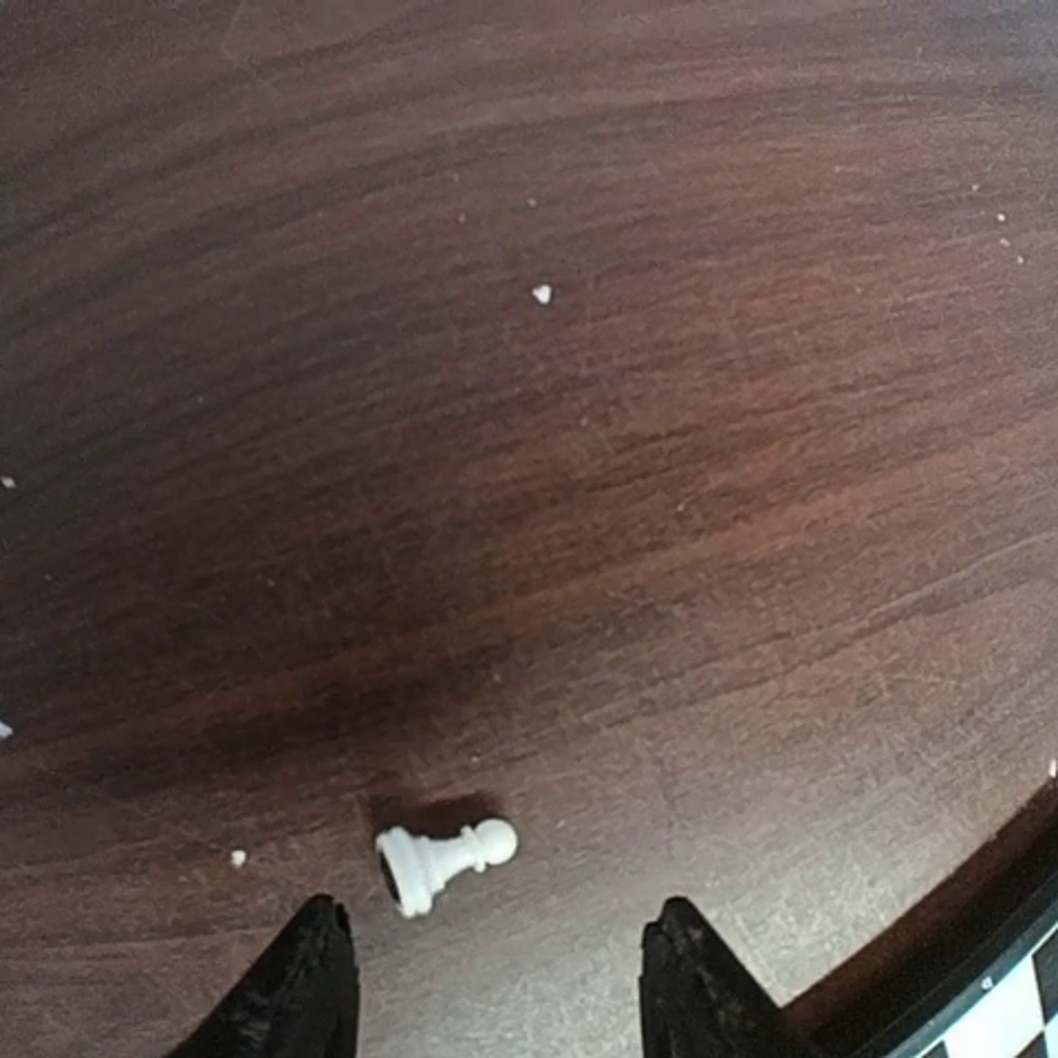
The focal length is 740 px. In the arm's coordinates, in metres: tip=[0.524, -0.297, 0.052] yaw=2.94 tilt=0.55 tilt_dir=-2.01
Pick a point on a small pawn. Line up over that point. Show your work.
Small pawn: pixel (419, 865)
Where the gripper would land: (470, 858)
Gap right in the picture ≈ -0.010 m
Gap up in the picture ≈ -0.001 m
Picture right, in the arm's axes = (cos(yaw), sin(yaw)) = (cos(2.94), sin(2.94)) = (-0.980, 0.200)
Picture up, in the arm's axes = (-sin(yaw), cos(yaw)) = (-0.200, -0.980)
Move = gap right × picture right + gap up × picture up = -0.010 × (-0.980, 0.200) + (-0.001) × (-0.200, -0.980) = (0.010, -0.001) m
New position = tip + move = (0.524, -0.297) + (0.010, -0.001) = (0.534, -0.298) m
Length of the move = √(0.010² + (-0.001)²) = 0.010 m
Lined up to begin with (within 0.02 m)? 0.010 < 0.02, so yes
